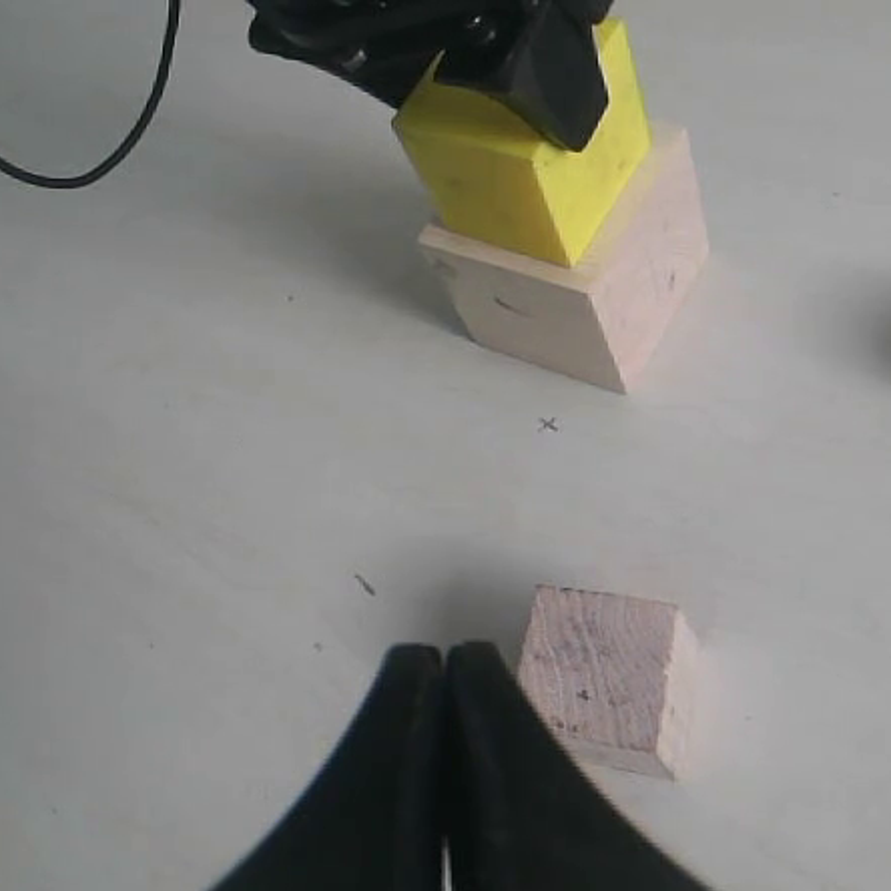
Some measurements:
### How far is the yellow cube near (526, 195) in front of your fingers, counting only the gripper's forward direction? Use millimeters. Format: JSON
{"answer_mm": 243}

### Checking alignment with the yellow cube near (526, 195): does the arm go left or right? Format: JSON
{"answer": "right"}

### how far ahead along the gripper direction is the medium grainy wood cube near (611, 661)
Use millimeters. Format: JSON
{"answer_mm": 179}

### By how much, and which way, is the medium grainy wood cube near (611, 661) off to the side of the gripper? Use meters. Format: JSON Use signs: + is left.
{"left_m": -0.059}

